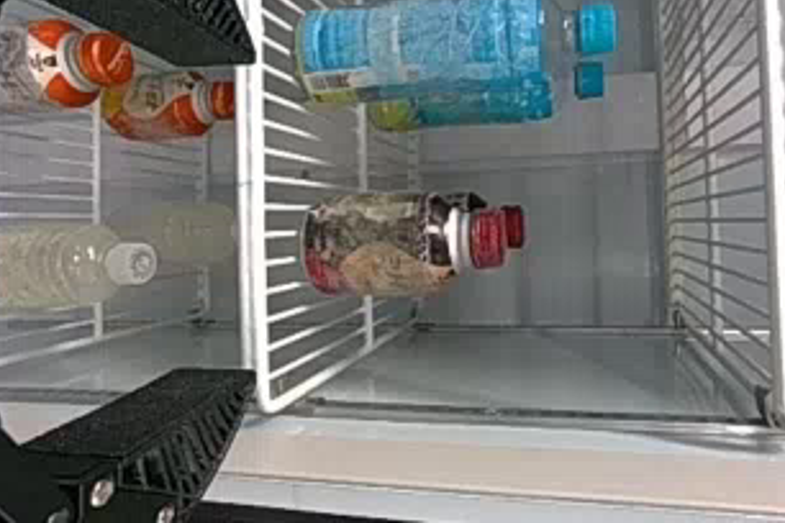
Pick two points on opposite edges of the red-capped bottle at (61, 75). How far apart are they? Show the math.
Real size ≈ 6.4 cm
Edges: (56, 18), (64, 108)
Apparent size = √((64 - 56)² + (108 - 18)²) = 90 px
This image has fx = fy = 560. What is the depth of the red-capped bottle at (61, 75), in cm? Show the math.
Depth = focal length · real size / apparent size = 560 · 6.4 / 90 = 39.8 cm
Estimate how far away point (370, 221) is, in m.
0.355
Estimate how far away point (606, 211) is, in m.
0.609
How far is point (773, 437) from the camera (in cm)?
28.4
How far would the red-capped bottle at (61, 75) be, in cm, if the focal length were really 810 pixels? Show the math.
Depth = focal length · real size / apparent size = 810 · 6.4 / 90 = 57.6 cm
